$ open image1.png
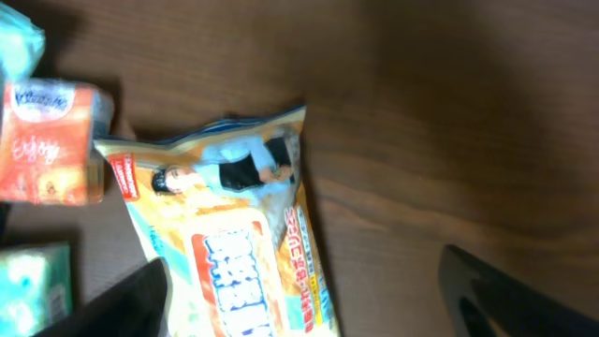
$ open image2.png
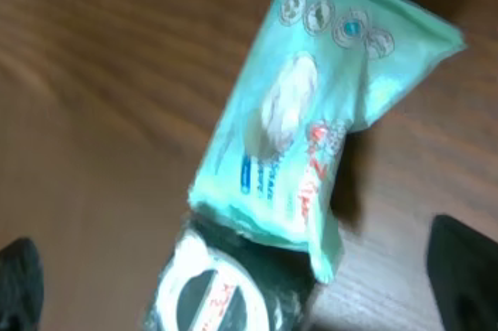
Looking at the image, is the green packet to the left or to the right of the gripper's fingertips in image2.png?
Right
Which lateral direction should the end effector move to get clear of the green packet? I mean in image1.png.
Right
